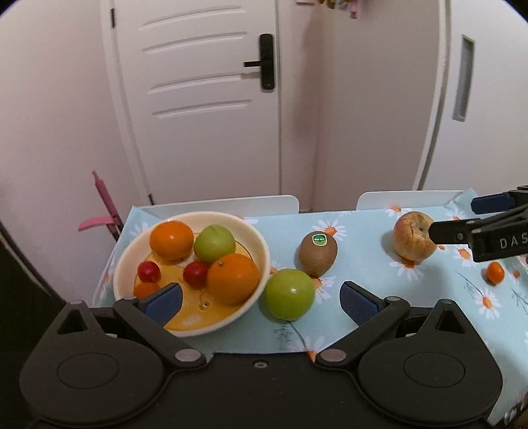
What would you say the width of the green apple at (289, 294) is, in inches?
Looks like 2.1 in.

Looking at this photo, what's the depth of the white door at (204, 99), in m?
It's 1.023 m away.

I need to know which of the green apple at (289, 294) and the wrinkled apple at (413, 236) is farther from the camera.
Farther: the wrinkled apple

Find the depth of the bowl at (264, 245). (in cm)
30.3 cm or so.

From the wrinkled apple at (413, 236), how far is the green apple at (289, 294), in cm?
I get 18.7 cm.

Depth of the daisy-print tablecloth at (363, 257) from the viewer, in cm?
32.4 cm from the camera.

